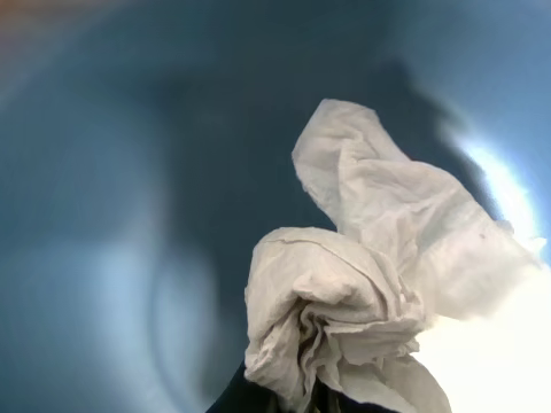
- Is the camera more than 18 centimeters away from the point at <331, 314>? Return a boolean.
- false
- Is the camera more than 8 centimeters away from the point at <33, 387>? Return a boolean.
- true
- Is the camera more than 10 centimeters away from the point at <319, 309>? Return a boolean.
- false
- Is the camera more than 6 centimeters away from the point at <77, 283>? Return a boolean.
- true
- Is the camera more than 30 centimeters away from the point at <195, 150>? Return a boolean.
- false
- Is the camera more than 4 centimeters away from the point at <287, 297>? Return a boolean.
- true
